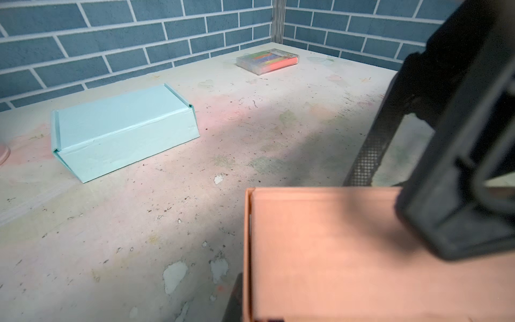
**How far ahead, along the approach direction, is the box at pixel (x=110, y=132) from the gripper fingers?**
14.5 centimetres.

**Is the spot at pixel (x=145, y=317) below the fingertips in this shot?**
Yep.

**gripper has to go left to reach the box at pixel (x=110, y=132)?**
Yep.

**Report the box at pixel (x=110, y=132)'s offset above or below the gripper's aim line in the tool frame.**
3.7 centimetres up.

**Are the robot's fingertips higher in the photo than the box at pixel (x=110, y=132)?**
Nope.

